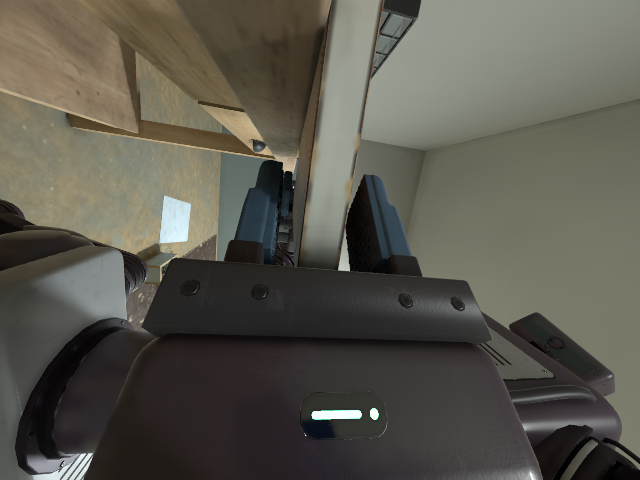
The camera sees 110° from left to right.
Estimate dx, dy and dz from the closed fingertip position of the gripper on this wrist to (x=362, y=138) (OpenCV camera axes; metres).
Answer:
(0.537, -1.254, 2.725)

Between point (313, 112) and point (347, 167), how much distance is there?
31mm

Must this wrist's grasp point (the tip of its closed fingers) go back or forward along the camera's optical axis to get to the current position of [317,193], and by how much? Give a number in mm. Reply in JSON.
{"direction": "back", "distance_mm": 44}

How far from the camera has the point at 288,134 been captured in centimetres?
24.0

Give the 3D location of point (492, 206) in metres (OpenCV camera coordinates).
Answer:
(1.488, -0.289, 1.953)

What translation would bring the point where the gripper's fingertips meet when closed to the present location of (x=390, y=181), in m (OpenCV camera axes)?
(0.957, -0.768, 2.941)

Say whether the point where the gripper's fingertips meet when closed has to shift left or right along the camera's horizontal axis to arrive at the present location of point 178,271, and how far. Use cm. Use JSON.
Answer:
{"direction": "left", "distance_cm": 3.7}

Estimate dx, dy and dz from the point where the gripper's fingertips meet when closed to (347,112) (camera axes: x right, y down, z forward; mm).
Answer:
(11, -19, -50)

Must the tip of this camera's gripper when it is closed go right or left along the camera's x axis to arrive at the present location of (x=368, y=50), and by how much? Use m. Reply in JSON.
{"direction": "right", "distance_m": 0.017}

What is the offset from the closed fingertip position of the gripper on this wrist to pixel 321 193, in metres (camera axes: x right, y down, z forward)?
(0.002, 0.008, -0.044)

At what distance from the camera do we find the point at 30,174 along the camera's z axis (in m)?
0.769

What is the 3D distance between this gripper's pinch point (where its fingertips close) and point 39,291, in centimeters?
36.4

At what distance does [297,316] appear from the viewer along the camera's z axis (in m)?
0.060

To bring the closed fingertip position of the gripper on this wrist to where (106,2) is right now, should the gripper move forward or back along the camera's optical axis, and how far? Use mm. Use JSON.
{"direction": "forward", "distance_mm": 32}

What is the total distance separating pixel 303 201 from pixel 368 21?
6.3 centimetres

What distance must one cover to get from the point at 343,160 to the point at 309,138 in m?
0.029

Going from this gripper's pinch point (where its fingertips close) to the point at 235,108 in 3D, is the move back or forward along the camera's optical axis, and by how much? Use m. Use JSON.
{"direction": "forward", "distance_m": 0.254}

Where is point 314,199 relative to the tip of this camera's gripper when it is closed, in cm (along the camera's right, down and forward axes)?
(-0.1, 1.0, -4.4)

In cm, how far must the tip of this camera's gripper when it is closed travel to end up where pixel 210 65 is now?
21.7

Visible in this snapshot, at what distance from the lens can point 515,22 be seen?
81.9 centimetres
